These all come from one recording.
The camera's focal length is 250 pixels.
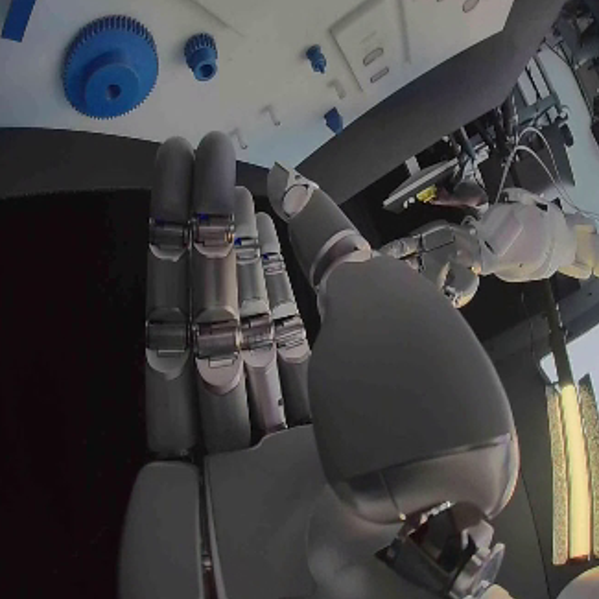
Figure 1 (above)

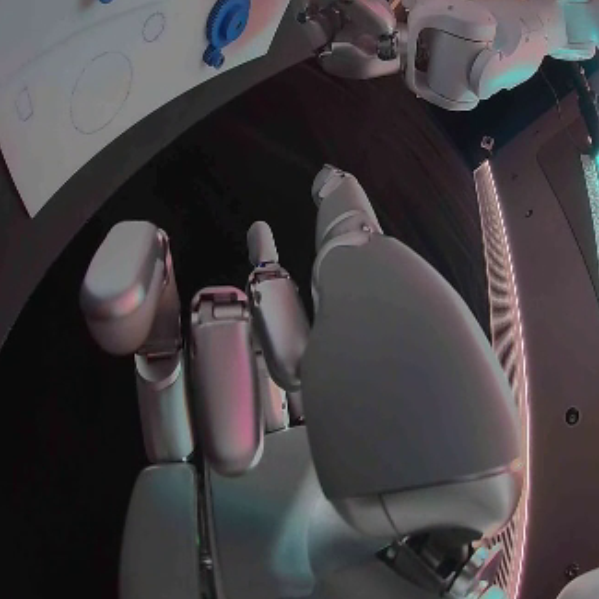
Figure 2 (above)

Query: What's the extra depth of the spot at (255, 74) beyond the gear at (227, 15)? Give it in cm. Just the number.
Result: 21.1
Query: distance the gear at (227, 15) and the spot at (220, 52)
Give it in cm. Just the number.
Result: 4.3
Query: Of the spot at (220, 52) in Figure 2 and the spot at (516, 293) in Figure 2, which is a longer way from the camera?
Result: spot at (516, 293) in Figure 2
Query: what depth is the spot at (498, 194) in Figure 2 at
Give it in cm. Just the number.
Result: 177.2
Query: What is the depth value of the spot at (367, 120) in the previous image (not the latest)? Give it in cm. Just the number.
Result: 34.2
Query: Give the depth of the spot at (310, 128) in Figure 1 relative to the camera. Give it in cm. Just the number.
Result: 29.7
